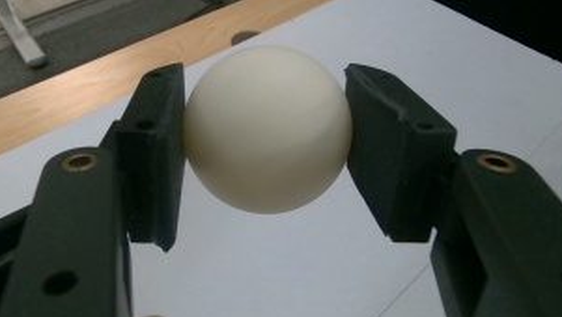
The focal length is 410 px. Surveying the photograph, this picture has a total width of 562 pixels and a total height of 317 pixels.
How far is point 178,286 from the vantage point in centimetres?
28.7

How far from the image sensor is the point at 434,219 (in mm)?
90

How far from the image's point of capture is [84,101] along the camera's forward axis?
41.9 cm

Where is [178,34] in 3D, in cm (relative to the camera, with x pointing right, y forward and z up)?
(-13.5, 51.3, 16.3)

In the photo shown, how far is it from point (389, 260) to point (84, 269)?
0.30 m

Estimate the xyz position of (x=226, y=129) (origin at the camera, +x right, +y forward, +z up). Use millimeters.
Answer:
(-13, 95, 7)

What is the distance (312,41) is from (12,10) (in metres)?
1.59

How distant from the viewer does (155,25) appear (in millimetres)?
1645

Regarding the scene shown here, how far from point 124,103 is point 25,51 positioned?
131.6cm

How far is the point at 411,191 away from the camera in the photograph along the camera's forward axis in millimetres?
88

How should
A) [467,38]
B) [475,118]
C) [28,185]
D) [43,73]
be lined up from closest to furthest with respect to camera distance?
[28,185] < [475,118] < [467,38] < [43,73]

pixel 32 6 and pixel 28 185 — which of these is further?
pixel 32 6

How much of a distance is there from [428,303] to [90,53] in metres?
1.54

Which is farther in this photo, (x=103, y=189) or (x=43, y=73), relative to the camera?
(x=43, y=73)

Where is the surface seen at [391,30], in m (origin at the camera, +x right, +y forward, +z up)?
(0.140, 0.527, 0.164)

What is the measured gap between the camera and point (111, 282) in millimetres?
51

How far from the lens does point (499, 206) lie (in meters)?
0.07

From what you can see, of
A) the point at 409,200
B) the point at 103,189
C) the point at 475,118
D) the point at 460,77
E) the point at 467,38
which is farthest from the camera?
the point at 467,38

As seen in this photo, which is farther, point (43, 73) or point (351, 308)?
point (43, 73)

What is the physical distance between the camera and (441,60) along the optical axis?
49.6cm

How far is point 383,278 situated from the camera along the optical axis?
12.28 inches

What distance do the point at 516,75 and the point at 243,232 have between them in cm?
37.9

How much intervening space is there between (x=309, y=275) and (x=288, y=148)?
0.748 ft
